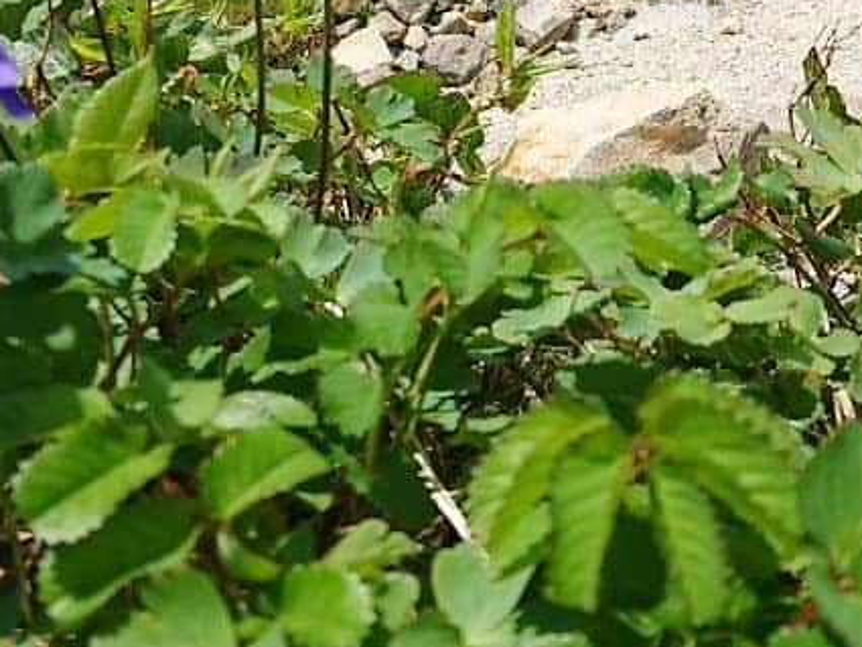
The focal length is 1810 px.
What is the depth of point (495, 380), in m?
0.459
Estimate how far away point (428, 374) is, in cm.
40.1
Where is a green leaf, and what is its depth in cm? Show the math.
Location: (585, 516)
Endpoints: (566, 605), (601, 430)
Apparent size = sqrt((601 - 566)**2 + (605 - 430)**2) = 178 px
Real size ~ 3.1 cm
Distance = focal length * real size / apparent size = 1810 * 3.1 / 178 = 31.5 cm
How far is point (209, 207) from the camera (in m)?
0.384
